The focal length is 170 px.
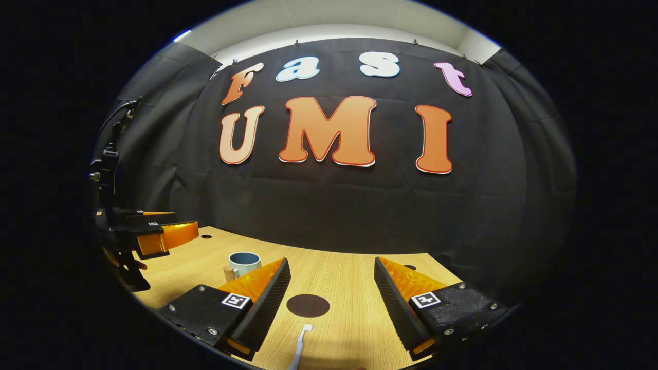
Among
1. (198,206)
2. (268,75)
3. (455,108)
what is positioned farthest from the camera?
(198,206)

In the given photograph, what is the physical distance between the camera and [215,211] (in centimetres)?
71.4

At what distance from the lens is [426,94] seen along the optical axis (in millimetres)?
475

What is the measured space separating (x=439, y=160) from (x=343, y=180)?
0.361 meters

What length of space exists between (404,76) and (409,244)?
774 millimetres

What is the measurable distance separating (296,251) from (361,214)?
0.954ft

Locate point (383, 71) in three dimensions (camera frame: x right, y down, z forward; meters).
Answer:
(0.216, -0.566, 0.498)

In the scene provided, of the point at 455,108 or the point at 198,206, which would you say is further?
the point at 198,206

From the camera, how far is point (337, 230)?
1.959ft

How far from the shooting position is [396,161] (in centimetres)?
52.3

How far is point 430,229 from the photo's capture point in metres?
0.531

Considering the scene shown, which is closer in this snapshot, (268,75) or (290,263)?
(290,263)

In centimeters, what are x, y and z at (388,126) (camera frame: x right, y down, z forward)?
(19.8, -24.9, 51.4)

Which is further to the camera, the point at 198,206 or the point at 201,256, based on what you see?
the point at 198,206

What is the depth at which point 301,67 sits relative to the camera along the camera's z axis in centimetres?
56.0

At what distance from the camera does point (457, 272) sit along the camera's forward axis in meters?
0.515

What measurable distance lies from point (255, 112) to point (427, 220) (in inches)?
34.54

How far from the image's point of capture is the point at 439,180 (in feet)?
1.644

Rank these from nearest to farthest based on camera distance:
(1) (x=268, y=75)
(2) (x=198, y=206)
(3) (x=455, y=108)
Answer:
(3) (x=455, y=108), (1) (x=268, y=75), (2) (x=198, y=206)

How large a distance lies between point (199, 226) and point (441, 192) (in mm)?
1185

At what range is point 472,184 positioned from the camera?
47.2cm

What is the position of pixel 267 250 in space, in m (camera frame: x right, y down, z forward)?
(-0.240, 0.257, 0.548)

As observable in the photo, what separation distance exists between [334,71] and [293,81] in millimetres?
184
